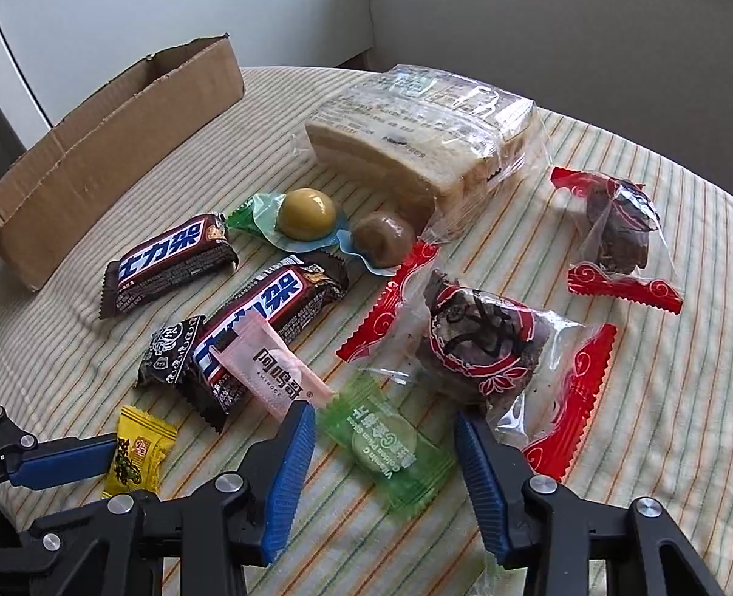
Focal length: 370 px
> Measure the straight-line distance from the spot at pixel (109, 180) to the green candy at (388, 450). No need to be exact.
approximately 10in
> which is deeper the spot at pixel (94, 190) or the green candy at (388, 450)
the spot at pixel (94, 190)
> Which of these two is further from the camera: the cardboard box at (106, 164), the red-trimmed packet at (478, 353)?
the cardboard box
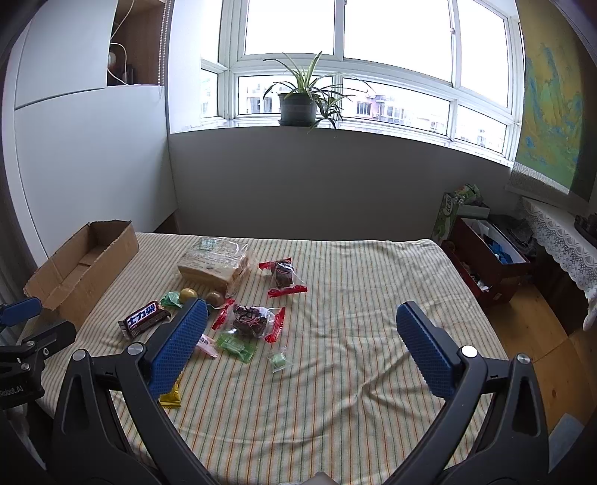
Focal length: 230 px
> Measure the straight-line distance from the spot at pixel (233, 155) to the red-ended packets at (258, 317). No need to be exact.
approximately 26in
> which is deeper the spot at pixel (289, 313) or the red-ended packets at (258, 317)
the spot at pixel (289, 313)
> Which of these two is further from the camera: the spot at pixel (125, 275), the spot at pixel (260, 341)?
the spot at pixel (125, 275)
